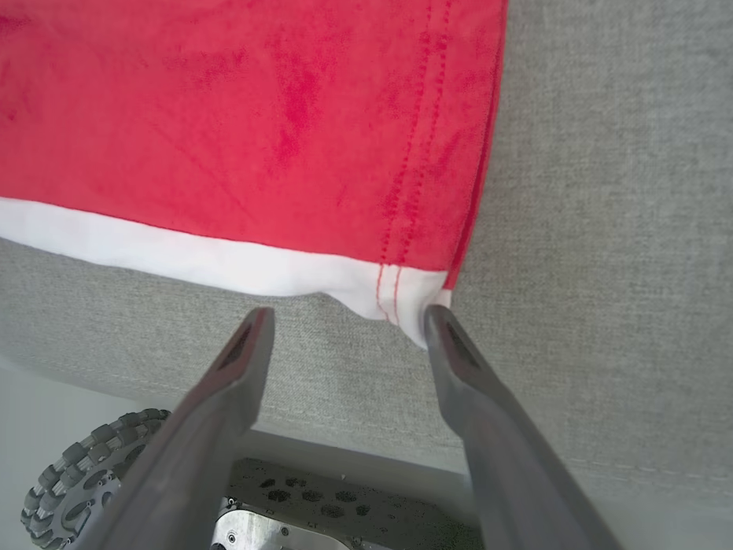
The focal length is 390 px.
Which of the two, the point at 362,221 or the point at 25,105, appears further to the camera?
the point at 25,105

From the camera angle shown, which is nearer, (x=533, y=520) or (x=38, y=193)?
(x=533, y=520)

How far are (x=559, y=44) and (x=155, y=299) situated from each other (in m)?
0.170

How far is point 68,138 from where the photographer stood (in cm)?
15.2

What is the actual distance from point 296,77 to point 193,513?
117mm

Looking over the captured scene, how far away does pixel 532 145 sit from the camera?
10.2 cm

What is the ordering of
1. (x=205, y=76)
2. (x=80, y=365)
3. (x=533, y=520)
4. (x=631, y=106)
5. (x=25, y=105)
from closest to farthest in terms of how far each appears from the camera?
1. (x=533, y=520)
2. (x=631, y=106)
3. (x=205, y=76)
4. (x=25, y=105)
5. (x=80, y=365)

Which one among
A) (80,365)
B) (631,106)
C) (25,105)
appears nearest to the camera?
(631,106)

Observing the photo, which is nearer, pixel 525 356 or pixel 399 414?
pixel 525 356

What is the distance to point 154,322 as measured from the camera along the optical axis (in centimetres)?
16.6

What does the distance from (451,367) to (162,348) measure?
14.0 cm

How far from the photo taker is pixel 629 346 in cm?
10.2

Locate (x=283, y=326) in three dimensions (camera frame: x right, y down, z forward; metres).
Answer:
(-0.031, 0.019, 0.144)

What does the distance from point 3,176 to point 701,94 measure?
0.837 feet

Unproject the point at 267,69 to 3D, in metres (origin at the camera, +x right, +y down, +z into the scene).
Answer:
(-0.032, -0.066, 0.122)

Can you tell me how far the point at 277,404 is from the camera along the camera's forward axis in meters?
0.154

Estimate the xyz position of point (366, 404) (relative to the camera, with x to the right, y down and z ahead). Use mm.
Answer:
(0, 47, 141)

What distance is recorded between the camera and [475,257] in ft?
0.368

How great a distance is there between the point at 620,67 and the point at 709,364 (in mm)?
79

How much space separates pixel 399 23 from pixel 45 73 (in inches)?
5.92

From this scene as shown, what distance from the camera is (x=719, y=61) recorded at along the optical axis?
3.49 inches

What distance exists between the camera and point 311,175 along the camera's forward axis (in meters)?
0.122

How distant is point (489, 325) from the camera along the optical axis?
0.376ft
